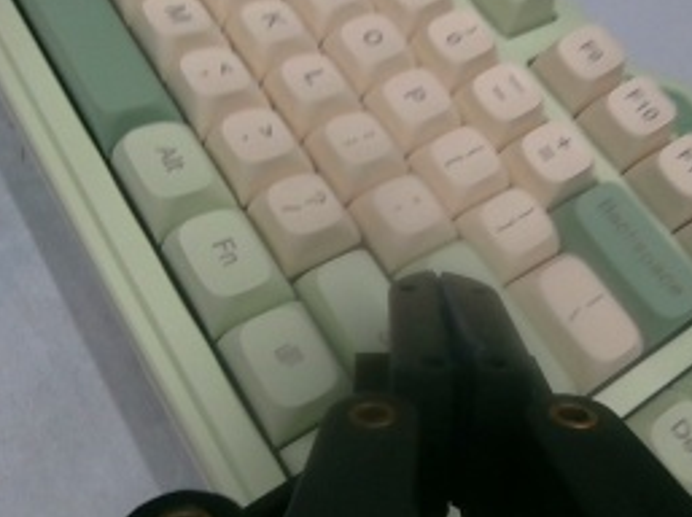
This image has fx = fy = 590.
**Question:** How far from the camera would you say the green key near (609, 232) is?
[A] 10 inches [B] 2 inches [C] 1 inch [D] 5 inches
**Answer:** D

**Question:** Depth reading at the green space bar near (111, 82)?
[A] 5 inches [B] 3 inches
**Answer:** A

**Question:** What is the distance between the camera and the keyboard near (308, 138)?
[A] 5 inches [B] 3 inches [C] 1 inch [D] 9 inches
**Answer:** A

